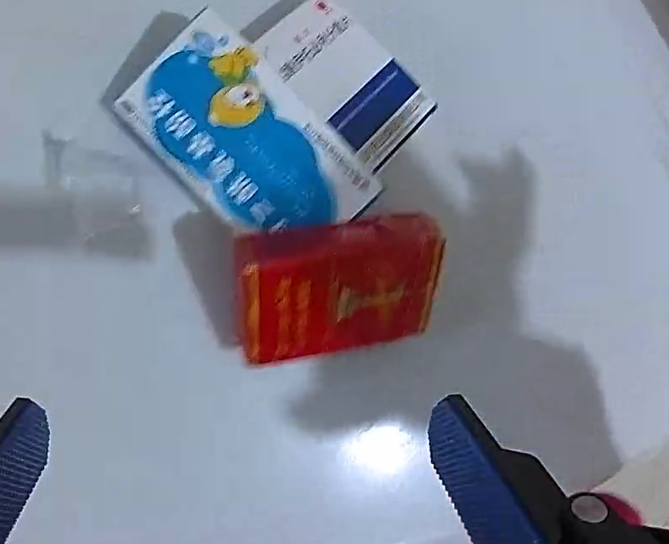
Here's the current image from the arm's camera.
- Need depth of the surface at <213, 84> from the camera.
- 207 millimeters
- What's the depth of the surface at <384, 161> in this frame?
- 243 millimeters
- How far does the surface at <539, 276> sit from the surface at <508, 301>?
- 28 millimeters
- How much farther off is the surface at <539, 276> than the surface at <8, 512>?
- 220 millimeters
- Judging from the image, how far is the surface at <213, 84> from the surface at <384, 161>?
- 87 millimeters
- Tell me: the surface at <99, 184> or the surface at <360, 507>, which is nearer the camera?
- the surface at <99, 184>
